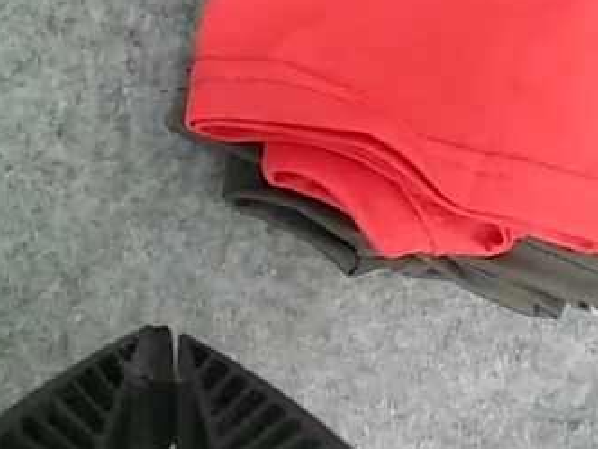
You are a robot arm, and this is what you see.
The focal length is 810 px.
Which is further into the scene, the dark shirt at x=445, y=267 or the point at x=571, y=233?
The dark shirt at x=445, y=267.
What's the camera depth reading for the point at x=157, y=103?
10.1 inches.
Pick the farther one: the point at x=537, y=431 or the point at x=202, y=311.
The point at x=537, y=431.
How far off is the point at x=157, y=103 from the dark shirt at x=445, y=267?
4.3 inches.
